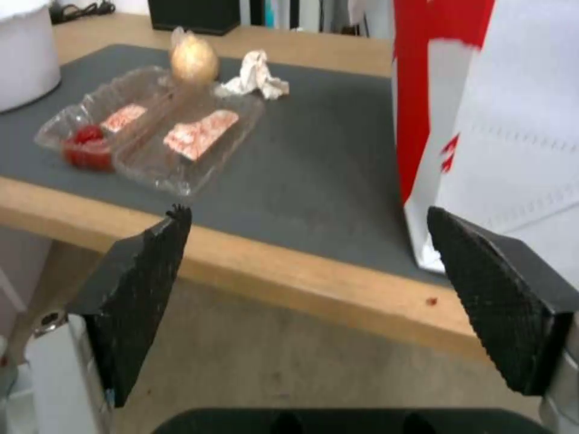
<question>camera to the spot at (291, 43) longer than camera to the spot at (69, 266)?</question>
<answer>No.</answer>
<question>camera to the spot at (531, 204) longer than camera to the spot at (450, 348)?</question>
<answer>No.</answer>
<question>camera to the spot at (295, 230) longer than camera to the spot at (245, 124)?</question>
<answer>No.</answer>
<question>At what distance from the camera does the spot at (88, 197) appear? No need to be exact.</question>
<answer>32 cm.</answer>
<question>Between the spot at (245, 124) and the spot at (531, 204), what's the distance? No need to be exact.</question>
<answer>33 cm.</answer>
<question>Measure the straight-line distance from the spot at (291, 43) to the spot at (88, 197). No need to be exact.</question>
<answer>53 cm.</answer>
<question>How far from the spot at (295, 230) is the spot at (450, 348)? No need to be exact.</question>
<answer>16 cm.</answer>
